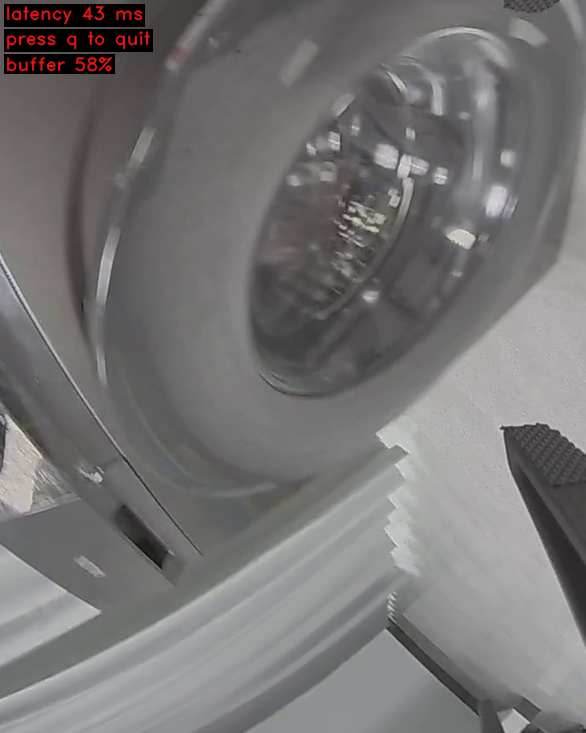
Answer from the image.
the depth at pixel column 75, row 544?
34.1 centimetres
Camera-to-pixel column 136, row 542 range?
38.5 centimetres
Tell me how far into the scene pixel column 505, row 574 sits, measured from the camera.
160.2 centimetres
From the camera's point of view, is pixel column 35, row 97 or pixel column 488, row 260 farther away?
pixel column 488, row 260
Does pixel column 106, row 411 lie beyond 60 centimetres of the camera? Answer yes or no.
no
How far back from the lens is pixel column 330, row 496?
147.7 centimetres
